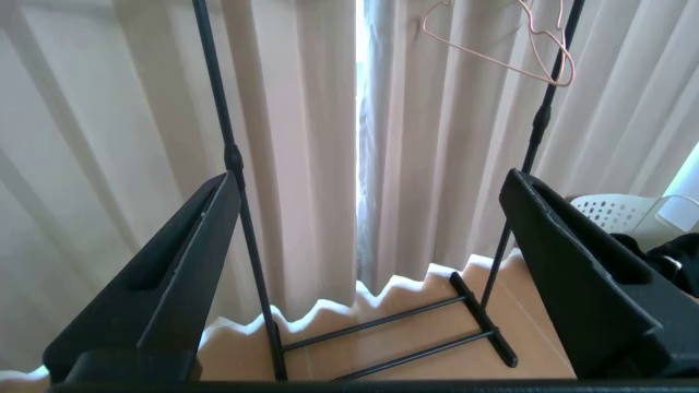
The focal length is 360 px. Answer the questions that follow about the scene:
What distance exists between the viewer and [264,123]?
0.851 metres

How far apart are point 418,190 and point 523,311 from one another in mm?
666

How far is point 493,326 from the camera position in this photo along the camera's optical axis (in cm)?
127.2

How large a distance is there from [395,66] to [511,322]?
103.2cm

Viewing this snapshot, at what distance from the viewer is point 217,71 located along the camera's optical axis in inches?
23.12

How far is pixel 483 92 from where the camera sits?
1.022 meters

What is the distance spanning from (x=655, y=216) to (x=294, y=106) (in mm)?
1415

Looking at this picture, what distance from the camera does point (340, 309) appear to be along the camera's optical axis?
1.388 meters

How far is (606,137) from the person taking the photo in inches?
49.85

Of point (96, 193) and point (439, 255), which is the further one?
point (439, 255)

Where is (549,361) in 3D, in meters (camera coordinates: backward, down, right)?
(-1.198, 0.558, 0.693)

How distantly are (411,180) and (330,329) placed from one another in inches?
24.72

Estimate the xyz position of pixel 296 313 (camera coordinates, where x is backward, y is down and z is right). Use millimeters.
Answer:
(-1309, 426, -180)

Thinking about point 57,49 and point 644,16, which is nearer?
point 57,49

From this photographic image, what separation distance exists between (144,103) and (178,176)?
0.199 metres

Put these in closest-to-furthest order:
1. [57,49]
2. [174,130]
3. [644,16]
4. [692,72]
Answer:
[57,49]
[174,130]
[644,16]
[692,72]

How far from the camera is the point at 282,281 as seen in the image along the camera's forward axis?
1.185 m

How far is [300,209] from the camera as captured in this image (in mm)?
1075

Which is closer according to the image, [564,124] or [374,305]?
[564,124]

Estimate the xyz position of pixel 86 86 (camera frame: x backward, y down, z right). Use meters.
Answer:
(-0.724, -0.227, -0.528)

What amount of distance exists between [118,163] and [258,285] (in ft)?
1.443

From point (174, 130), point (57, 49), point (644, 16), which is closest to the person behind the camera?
point (57, 49)

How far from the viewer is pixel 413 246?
1.328m
